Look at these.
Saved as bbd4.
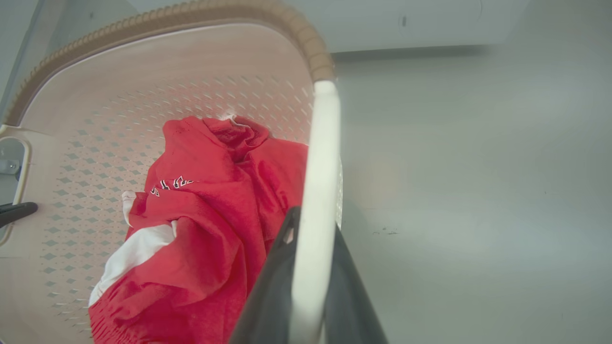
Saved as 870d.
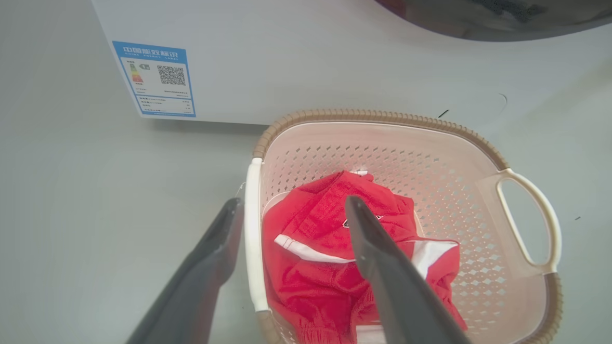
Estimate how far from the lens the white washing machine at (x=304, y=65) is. 28.8 cm
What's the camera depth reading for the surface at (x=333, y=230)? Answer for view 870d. 28.9 cm
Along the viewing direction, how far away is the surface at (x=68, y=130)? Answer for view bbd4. 20.7 cm
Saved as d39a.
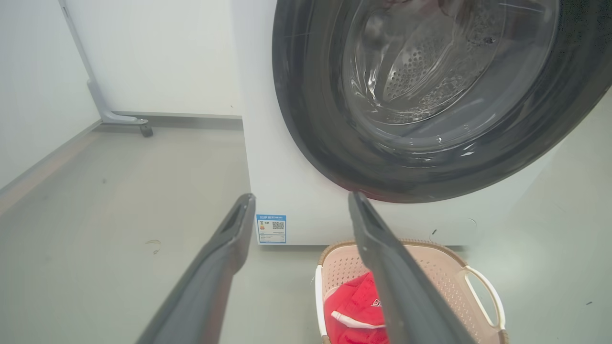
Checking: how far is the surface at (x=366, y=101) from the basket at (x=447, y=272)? 38.4 cm
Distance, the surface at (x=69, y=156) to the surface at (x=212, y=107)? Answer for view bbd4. 14.6 cm
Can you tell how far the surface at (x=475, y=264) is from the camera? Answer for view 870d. 30.5 cm
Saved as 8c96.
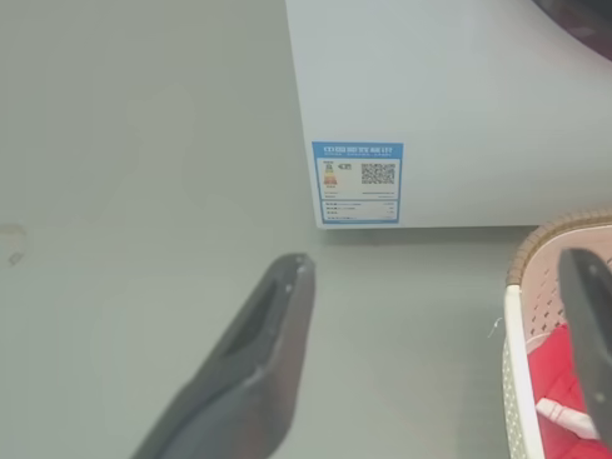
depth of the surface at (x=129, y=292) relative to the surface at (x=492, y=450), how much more 12.2 cm
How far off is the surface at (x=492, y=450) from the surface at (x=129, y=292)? 33.4 cm
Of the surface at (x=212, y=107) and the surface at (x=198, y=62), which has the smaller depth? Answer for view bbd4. the surface at (x=198, y=62)
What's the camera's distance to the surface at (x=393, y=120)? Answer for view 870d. 28.2 cm
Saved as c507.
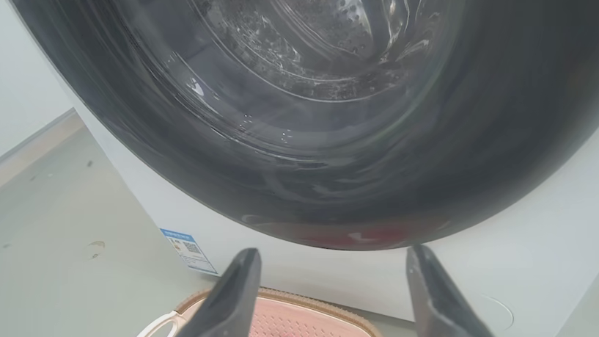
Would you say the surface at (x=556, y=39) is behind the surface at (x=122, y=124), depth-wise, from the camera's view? no
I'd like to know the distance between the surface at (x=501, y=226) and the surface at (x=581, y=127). 13.8 cm
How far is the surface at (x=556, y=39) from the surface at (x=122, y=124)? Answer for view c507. 33.7 cm
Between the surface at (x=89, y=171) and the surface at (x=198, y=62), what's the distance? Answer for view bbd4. 16.4 cm
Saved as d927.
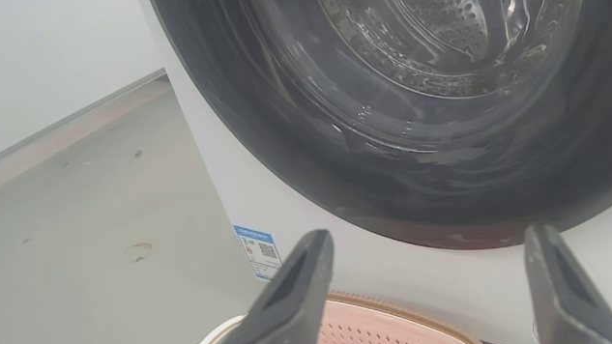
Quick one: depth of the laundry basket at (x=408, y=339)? 49.8 cm
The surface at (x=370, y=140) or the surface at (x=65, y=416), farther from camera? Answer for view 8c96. the surface at (x=65, y=416)
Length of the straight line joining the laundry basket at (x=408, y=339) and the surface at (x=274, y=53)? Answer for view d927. 32.2 cm
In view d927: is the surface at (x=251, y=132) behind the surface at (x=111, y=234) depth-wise no
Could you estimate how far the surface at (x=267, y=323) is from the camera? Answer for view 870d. 15.5 cm
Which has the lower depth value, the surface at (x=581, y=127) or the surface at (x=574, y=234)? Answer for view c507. the surface at (x=581, y=127)
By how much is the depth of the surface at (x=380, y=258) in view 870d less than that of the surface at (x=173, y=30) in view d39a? 76.2 cm
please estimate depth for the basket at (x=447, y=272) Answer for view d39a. 47.5 cm
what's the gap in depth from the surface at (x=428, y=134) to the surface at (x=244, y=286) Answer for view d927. 33.0 cm
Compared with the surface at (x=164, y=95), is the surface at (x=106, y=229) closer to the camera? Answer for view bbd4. no
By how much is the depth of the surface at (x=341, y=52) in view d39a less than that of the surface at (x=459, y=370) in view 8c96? 18.4 cm
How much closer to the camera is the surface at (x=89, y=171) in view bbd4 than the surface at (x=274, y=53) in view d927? 22.1 cm
